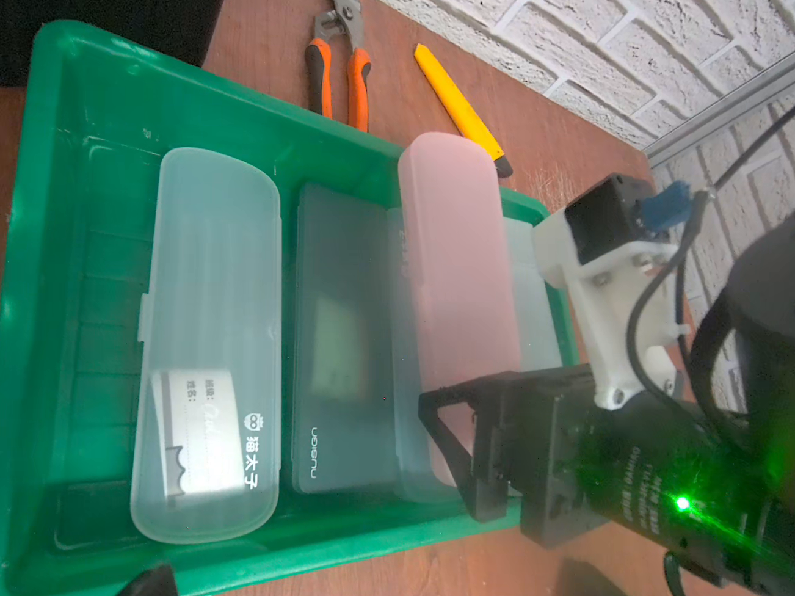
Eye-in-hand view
I need to move sideways to line up with the green storage box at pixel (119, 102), and the move is 13.7 cm left.
Before approaching the pink pencil case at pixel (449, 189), the arm must first move 4.9 cm right and 5.5 cm up.
The pink pencil case appears at a camera distance of 25.3 cm.
The green storage box is at a depth of 22.5 cm.
In the gripper's frame, the green storage box sits relative to its pointing line, up or down, at 9.9 cm up.
